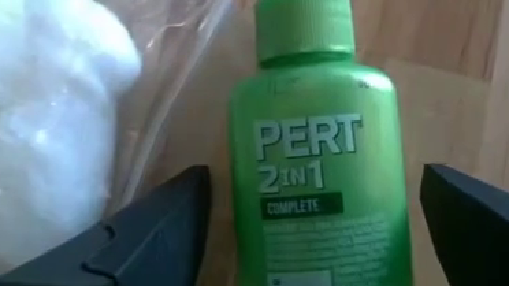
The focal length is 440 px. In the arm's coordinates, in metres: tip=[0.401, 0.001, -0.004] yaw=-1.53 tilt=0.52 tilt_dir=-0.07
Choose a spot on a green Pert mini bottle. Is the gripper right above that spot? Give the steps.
Green Pert mini bottle: at (314, 199)
Where the gripper would land: (323, 177)
Gap right in the picture ~ -0.006 m
Gap up in the picture ~ -0.004 m
Picture right, in the arm's axes = (cos(yaw), sin(yaw)) = (cos(-1.53), sin(-1.53)) = (0.041, -0.999)
Picture up, in the arm's axes = (-sin(yaw), cos(yaw)) = (0.999, 0.041)
Move = gap right * picture right + gap up * picture up = -0.006 * (0.041, -0.999) + (-0.004) * (0.999, 0.041) = (-0.004, 0.006) m
Target = tip + move = (0.401, 0.001) + (-0.004, 0.006) = (0.397, 0.007) m
Distance to move = sqrt((-0.004)**2 + 0.006**2) = 0.007 m
Lined up (within 0.02 m)? 0.007 < 0.02, so yes
